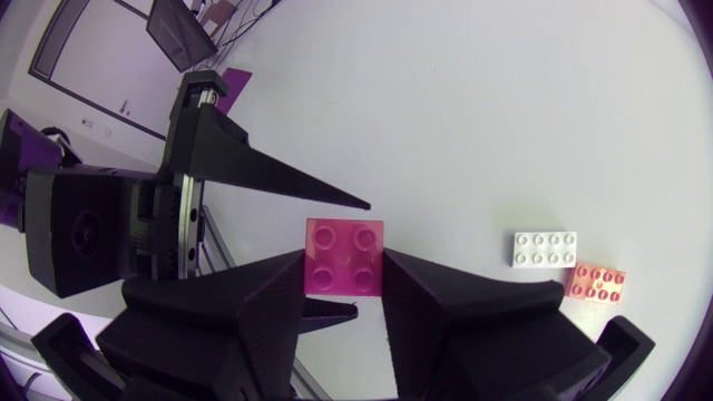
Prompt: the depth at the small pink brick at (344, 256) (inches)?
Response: About 3.8 in from the camera.

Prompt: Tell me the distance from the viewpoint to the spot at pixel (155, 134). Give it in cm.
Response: 204.6 cm.

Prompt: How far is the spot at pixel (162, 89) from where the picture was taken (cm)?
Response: Estimated at 192.5 cm.

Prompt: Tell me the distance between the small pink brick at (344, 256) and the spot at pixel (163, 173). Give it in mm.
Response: Close to 89 mm.

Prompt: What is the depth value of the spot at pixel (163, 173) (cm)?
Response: Its depth is about 9.3 cm.

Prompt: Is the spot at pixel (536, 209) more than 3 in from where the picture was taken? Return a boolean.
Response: True

